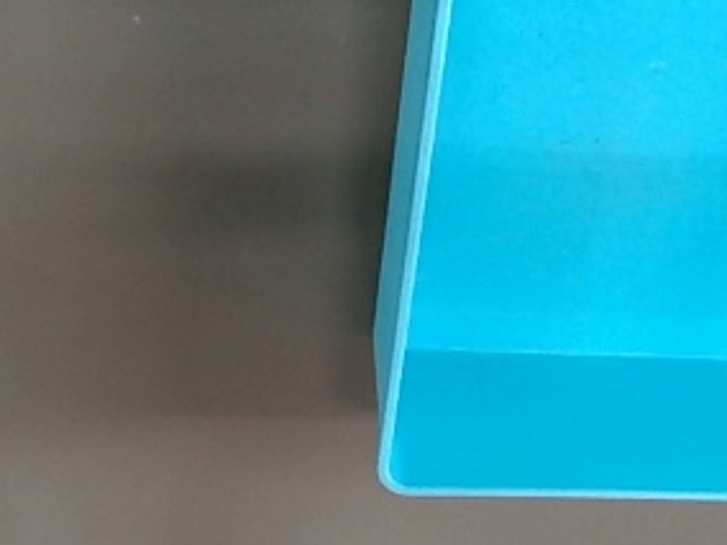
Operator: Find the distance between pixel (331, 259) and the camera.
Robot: 477mm
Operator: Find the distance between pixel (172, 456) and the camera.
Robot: 523mm
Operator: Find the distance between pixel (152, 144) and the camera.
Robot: 440mm
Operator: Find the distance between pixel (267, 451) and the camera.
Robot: 527mm
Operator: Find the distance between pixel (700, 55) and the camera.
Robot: 449mm
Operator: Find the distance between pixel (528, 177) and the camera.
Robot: 468mm
